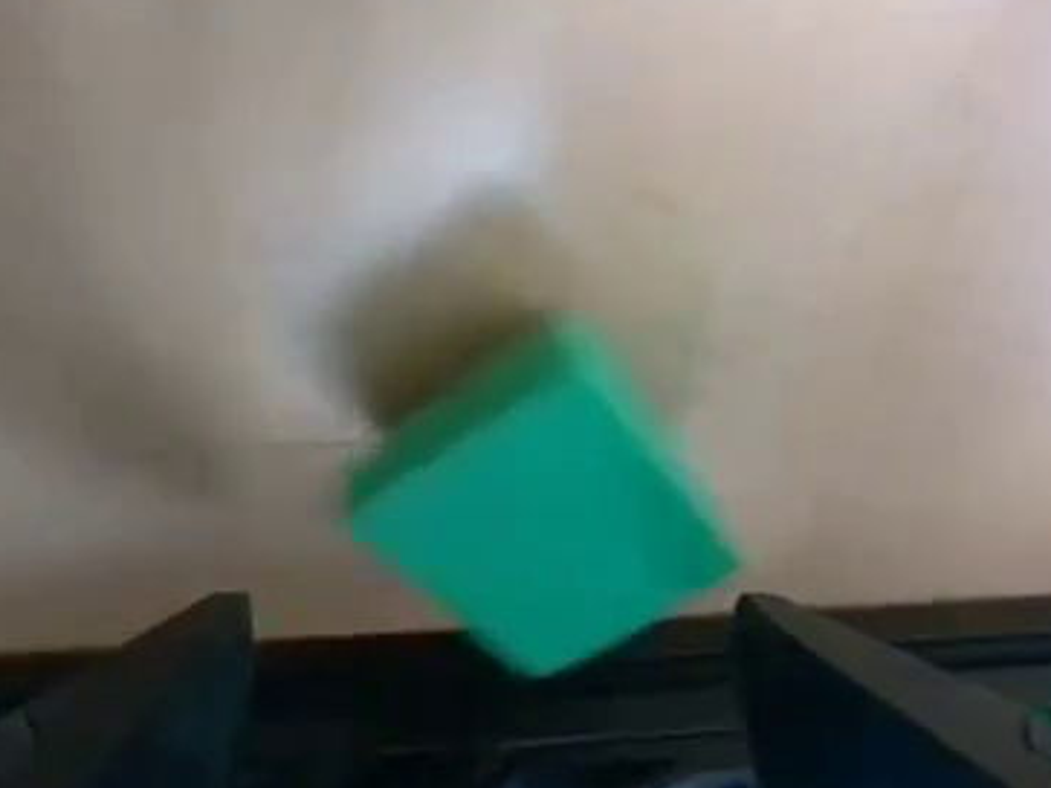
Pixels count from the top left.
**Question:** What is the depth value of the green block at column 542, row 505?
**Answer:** ~10.1 centimetres.

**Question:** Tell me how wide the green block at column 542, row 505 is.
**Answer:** ~3.1 centimetres.

